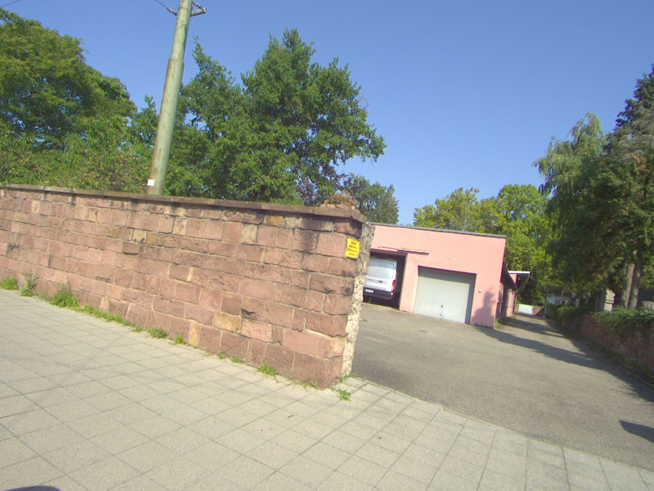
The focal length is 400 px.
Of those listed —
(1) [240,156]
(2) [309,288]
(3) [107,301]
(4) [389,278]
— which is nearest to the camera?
(2) [309,288]

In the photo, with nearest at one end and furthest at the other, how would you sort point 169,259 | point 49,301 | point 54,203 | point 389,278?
point 169,259
point 49,301
point 54,203
point 389,278

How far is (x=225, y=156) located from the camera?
77.3ft

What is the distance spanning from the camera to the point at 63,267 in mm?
6948

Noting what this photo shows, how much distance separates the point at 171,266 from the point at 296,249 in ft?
6.87

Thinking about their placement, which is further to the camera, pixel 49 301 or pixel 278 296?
pixel 49 301

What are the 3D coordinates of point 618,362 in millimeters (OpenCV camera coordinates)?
(8801, 3408, 12125)

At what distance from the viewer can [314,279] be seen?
463cm

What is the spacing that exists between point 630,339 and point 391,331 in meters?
8.16

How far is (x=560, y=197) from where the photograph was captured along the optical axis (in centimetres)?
2530

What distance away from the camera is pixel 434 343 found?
33.5ft

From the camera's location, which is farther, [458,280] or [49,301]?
[458,280]

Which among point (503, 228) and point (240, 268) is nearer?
point (240, 268)

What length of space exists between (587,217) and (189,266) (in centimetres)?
2022

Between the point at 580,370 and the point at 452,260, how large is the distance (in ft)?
32.4

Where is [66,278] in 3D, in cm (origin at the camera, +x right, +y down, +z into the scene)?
(-449, 54, 691)

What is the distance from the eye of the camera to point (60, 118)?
77.5 ft

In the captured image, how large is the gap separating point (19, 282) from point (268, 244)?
5398 mm

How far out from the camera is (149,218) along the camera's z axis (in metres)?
6.09

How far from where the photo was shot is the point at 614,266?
73.8ft

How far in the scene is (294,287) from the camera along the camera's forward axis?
4.77 meters

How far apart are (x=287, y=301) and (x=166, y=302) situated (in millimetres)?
2061

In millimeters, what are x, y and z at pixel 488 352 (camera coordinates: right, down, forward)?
(4110, 2615, 10235)
